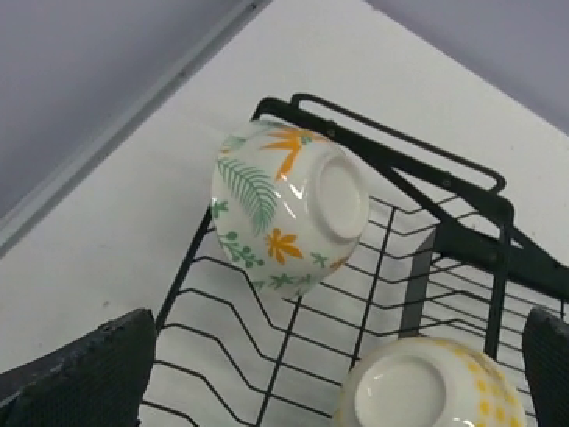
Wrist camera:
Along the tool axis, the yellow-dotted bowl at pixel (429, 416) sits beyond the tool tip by 7 cm.
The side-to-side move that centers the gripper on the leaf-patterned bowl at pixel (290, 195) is 3 cm left.
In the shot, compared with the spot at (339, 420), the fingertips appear higher.
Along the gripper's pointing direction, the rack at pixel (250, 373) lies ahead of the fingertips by 16 cm.
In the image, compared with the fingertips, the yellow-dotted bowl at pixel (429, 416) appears lower.
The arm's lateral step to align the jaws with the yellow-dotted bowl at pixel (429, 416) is 4 cm right.
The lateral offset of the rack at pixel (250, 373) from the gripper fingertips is 8 cm left.
